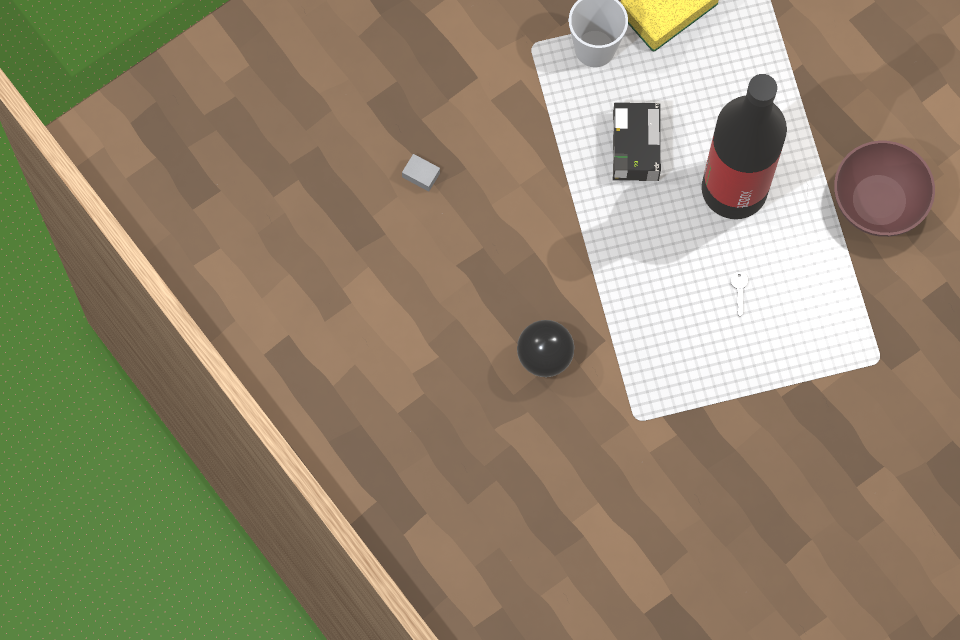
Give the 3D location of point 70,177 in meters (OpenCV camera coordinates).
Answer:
(-0.432, -0.150, 2.880)

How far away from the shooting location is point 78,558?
3.685m

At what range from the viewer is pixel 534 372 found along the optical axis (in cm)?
300.1

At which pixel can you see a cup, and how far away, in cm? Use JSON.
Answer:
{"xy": [597, 30], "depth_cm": 315.6}

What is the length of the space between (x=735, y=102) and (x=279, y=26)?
574 millimetres

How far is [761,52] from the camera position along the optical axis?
315.5cm

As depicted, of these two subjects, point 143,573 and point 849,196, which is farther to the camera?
point 143,573

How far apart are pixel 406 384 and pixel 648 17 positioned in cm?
51.0

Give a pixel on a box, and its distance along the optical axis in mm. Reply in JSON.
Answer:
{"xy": [636, 141], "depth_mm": 3085}

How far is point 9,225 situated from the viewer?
3826 mm

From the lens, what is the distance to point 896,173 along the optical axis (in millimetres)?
3102

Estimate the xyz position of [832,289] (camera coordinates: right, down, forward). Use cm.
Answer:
(39.6, -3.4, 306.9)

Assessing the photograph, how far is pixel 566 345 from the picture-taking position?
299.2 cm

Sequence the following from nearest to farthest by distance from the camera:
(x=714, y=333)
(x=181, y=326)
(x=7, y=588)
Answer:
1. (x=181, y=326)
2. (x=714, y=333)
3. (x=7, y=588)

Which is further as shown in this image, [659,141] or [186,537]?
[186,537]

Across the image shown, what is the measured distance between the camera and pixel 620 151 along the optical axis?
3.081 m

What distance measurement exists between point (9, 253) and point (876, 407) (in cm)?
136.2

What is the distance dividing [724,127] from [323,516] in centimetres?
59.9

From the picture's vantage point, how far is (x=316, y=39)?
3157 mm
